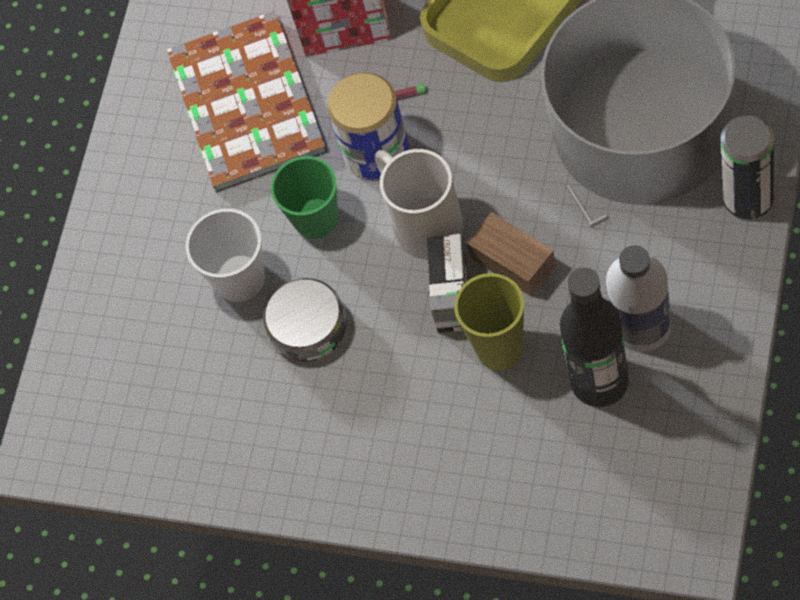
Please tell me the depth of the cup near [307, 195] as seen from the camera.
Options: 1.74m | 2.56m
2.56m
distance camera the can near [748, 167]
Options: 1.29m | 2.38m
2.38m
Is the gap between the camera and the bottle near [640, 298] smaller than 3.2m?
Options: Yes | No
Yes
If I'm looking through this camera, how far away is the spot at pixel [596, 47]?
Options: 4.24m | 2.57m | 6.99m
2.57m
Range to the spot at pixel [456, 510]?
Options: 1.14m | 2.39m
2.39m
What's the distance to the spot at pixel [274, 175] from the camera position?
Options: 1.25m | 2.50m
2.50m
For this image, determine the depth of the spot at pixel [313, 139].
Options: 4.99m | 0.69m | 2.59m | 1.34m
2.59m
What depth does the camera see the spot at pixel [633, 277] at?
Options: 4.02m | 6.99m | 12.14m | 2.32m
2.32m
